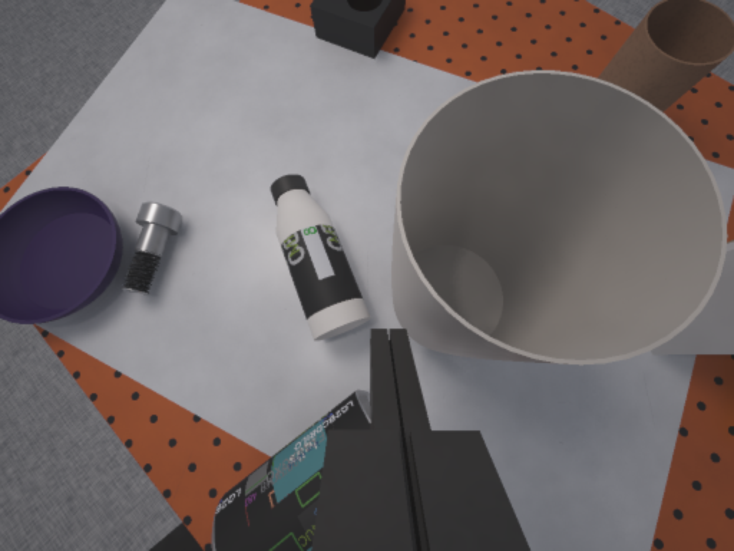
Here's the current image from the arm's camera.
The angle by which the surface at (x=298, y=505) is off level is 17 degrees.
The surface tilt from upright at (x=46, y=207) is 31 degrees.
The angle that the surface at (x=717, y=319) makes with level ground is 90 degrees.
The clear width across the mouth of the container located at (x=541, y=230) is 94 mm.
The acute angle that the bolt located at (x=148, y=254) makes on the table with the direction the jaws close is 81 degrees.
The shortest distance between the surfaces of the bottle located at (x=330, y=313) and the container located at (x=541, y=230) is 19 mm.
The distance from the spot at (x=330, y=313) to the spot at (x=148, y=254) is 162 mm.
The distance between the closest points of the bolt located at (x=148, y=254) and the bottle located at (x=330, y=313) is 81 mm.
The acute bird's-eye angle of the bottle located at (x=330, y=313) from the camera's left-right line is 68 degrees.
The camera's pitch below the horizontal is 76 degrees.
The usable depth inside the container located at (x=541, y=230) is 161 mm.
